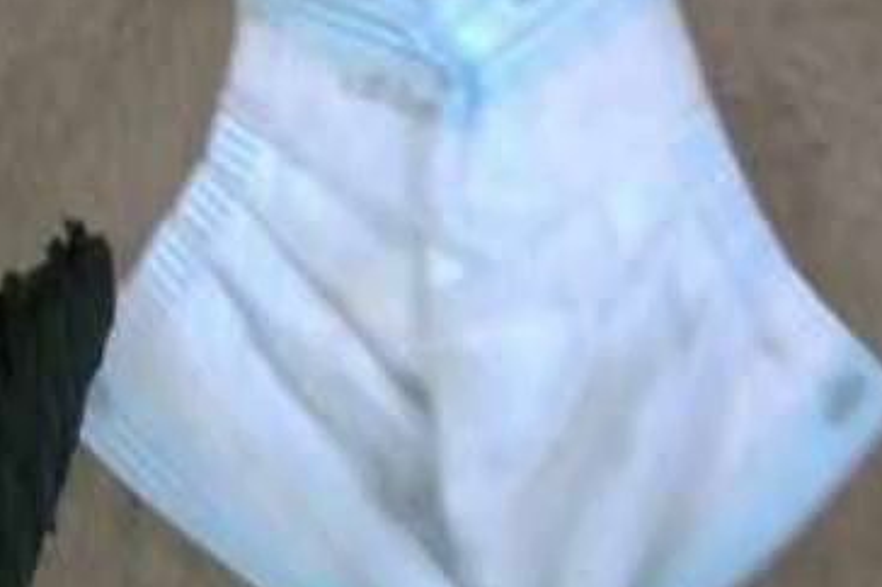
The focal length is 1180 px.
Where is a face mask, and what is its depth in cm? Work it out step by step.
Pixel: (473, 360)
Edges: (109, 464), (722, 135)
Span in pixels = sqrt((722 - 109)**2 + (464 - 135)**2) = 696 px
Actual span ~ 11.0 cm
Depth = focal length * actual span / span in pixels = 1180 * 11.0 / 696 = 18.6 cm
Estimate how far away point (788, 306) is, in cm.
19.6
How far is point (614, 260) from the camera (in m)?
0.193
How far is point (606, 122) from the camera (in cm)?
19.4
